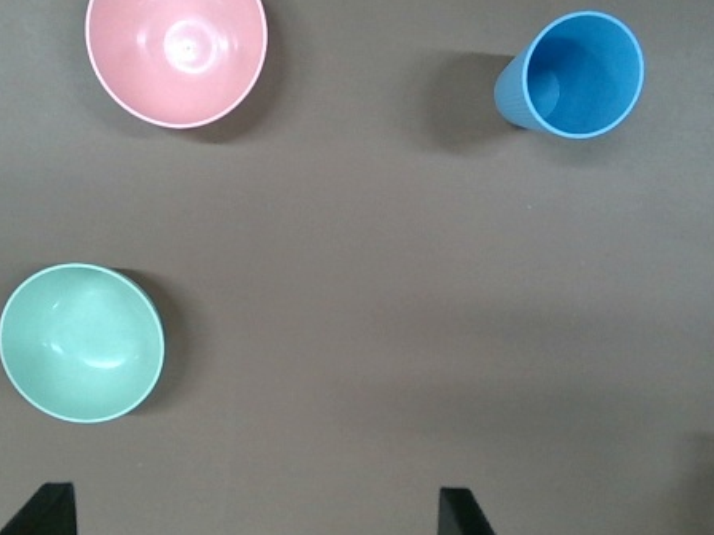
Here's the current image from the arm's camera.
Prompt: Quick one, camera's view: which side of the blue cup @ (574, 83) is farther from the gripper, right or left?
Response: right

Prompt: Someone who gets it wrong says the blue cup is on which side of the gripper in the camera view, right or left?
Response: left

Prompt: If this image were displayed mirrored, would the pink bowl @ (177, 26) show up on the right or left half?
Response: right

